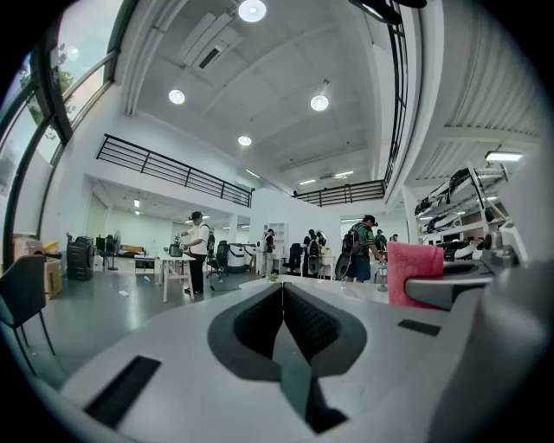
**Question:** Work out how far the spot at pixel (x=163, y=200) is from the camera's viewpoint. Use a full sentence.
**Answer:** The distance from the camera to the spot at pixel (x=163, y=200) is 3.48 m.

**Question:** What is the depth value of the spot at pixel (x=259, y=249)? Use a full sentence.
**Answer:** The distance from the camera to the spot at pixel (x=259, y=249) is 4.90 m.

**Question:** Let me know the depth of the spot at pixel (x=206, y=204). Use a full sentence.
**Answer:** In this image, the depth of the spot at pixel (x=206, y=204) is roughly 4.31 m.

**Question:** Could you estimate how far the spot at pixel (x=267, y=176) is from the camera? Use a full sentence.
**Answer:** The spot at pixel (x=267, y=176) has a depth from the camera of 6.68 m.

